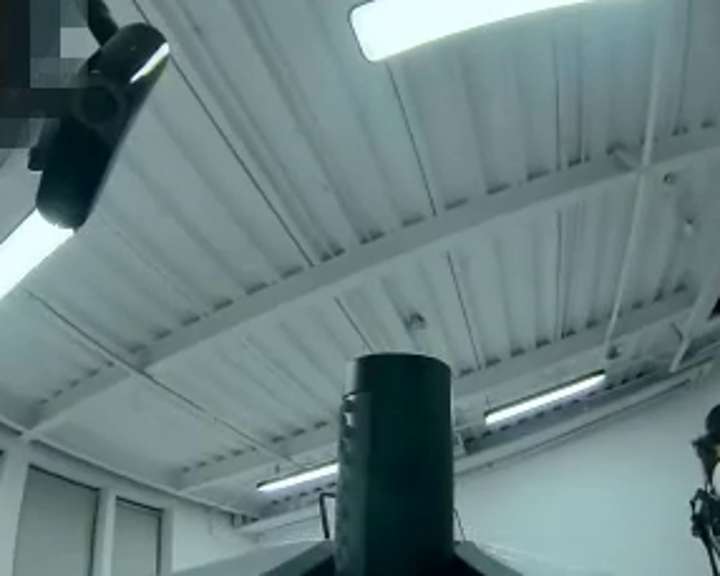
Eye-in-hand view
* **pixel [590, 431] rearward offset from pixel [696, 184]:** 1.67 metres
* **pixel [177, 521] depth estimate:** 3.51 metres
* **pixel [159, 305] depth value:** 2.16 metres
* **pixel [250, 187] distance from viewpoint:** 1.80 metres
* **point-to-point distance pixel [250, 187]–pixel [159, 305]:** 0.94 metres
